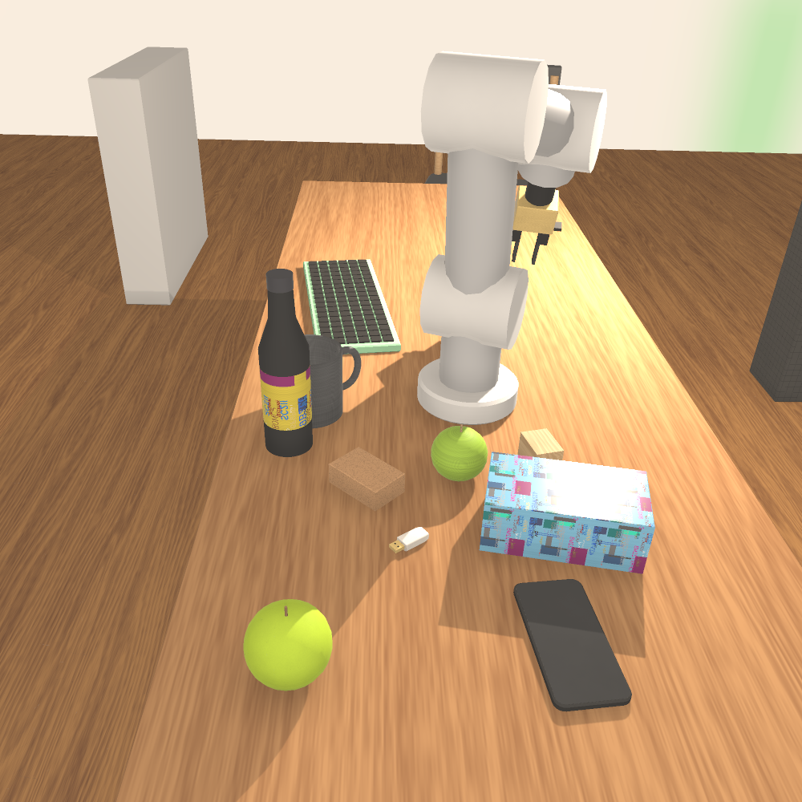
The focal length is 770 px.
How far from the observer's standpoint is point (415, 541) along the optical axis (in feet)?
2.683

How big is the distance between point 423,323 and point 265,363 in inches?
8.65

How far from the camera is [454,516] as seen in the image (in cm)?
86.8

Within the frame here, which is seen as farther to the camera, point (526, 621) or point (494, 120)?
point (494, 120)

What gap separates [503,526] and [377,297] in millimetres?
630

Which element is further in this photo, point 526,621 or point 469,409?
point 469,409

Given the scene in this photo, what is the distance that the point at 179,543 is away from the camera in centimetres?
178.6

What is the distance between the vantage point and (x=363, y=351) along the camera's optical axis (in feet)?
3.893

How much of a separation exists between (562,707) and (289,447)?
1.482 ft

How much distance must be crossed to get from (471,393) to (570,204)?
331.8cm

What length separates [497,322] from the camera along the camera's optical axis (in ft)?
3.112

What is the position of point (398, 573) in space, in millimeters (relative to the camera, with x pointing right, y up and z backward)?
(-3, -177, -788)

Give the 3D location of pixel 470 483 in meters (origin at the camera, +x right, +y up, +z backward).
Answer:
(0.083, -0.099, -0.920)

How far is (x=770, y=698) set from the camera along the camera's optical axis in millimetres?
672

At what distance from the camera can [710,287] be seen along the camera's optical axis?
10.425 ft

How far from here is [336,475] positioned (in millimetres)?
896
